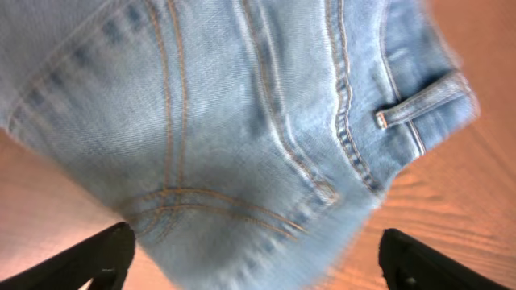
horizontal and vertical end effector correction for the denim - Left 0.5 inches, then up 0.5 inches.
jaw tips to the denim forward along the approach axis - 3.8 inches.
